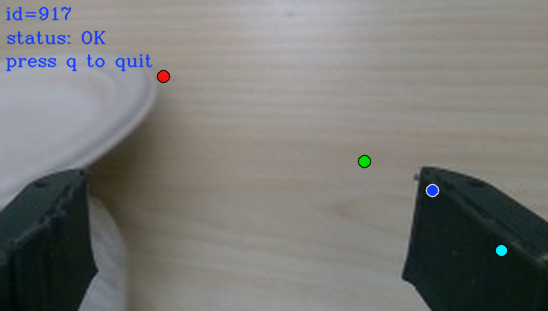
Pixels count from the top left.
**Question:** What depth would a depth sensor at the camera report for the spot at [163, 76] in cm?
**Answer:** Roughly 25.0 cm from the viewpoint.

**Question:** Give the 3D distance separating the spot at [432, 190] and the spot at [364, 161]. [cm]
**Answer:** Roughly 11.7 cm in a straight line.

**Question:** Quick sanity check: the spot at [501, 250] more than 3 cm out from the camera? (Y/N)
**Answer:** Y

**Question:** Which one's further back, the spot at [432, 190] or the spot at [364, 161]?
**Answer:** The spot at [364, 161] is farther.

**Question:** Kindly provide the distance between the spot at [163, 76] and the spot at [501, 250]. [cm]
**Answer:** Just about 20.1 cm.

